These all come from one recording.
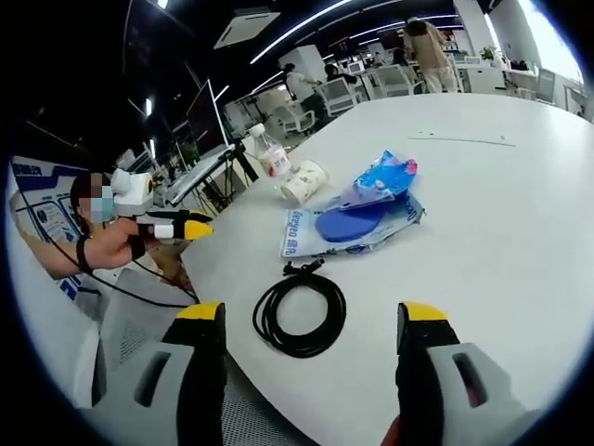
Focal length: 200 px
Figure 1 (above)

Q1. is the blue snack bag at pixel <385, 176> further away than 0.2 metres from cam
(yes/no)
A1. Yes.

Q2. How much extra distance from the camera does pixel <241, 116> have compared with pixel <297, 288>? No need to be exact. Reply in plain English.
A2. Pixel <241, 116> is 4.41 metres farther back.

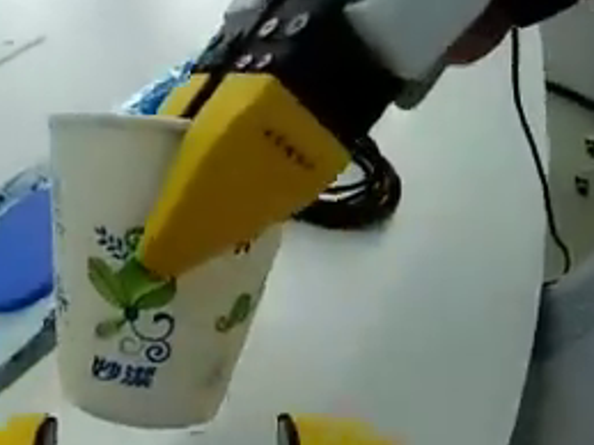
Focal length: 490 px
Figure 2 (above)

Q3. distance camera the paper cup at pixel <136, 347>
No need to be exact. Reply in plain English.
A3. 0.11 metres, roughly.

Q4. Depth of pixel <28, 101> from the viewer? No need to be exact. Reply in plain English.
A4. About 0.39 metres from the camera.

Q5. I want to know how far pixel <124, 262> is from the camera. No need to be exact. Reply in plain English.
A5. Depth: 0.10 metres.

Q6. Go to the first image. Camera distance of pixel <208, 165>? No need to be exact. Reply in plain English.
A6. Looks like 0.51 metres.

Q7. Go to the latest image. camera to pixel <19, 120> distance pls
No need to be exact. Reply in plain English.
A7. 0.37 metres.

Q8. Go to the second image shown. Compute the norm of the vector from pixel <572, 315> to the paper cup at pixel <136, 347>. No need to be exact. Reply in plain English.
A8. Approximately 0.28 metres.

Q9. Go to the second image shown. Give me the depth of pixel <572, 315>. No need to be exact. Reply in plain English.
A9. About 0.27 metres from the camera.

